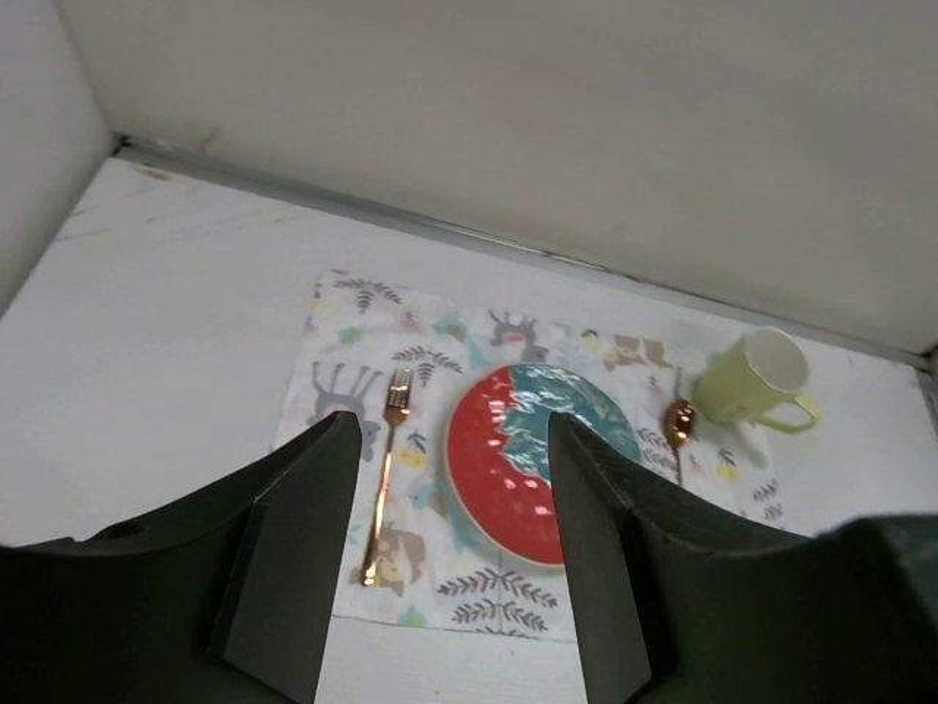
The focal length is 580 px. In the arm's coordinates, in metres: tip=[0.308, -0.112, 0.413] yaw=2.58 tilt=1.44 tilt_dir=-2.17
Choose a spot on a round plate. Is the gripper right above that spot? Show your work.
Round plate: at (496, 436)
Going straight down, the gripper lands at: (345, 621)
Error right in the image ≈ 0.132 m
Error up in the image ≈ 0.177 m
Image right, in the arm's axes = (cos(yaw), sin(yaw)) = (cos(2.58), sin(2.58)) = (-0.846, 0.533)
Image up, in the arm's axes = (-sin(yaw), cos(yaw)) = (-0.533, -0.846)
Move = error right × image right + error up × image up = 0.132 × (-0.846, 0.533) + 0.177 × (-0.533, -0.846) = (-0.206, -0.079) m
Target = tip + move = (0.308, -0.112) + (-0.206, -0.079) = (0.102, -0.191) m
Length of the move = √((-0.206)² + (-0.079)²) = 0.221 m
Lined up (within 0.02 m)? 0.221 ≥ 0.02, so no
